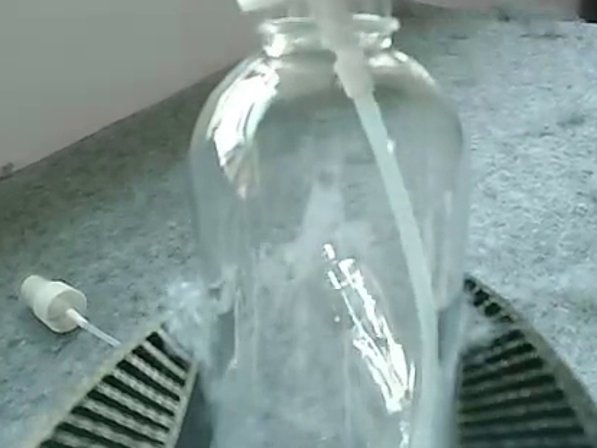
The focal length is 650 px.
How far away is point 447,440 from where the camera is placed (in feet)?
0.325

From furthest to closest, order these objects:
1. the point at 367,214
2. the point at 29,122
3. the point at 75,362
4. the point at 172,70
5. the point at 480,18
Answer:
the point at 480,18 → the point at 172,70 → the point at 29,122 → the point at 75,362 → the point at 367,214

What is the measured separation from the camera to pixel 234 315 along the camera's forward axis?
0.363 ft

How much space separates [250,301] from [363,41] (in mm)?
46

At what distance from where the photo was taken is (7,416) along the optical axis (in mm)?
289

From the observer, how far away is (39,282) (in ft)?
1.120

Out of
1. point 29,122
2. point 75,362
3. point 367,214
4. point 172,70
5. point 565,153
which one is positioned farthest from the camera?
point 172,70

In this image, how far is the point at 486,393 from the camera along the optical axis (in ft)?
0.330

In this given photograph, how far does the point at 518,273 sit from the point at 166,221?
209mm

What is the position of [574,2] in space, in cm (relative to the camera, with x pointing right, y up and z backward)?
(48.4, 39.0, -115.5)

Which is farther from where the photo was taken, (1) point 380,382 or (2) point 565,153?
(2) point 565,153

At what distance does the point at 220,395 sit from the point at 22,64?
0.430m

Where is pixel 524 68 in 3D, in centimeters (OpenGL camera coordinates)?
(18.5, 12.8, -54.2)

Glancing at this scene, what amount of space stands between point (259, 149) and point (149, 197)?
0.347 m

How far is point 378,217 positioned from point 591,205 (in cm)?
30.6

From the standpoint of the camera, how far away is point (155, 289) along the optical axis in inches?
13.82

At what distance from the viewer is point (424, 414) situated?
11.0cm

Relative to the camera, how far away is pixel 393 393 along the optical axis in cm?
11.0

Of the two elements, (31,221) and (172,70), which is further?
(172,70)

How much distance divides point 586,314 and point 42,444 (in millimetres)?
268

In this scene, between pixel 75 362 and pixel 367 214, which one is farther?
pixel 75 362

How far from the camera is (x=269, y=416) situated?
11.3 centimetres

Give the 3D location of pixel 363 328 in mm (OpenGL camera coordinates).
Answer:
(11, -17, -108)
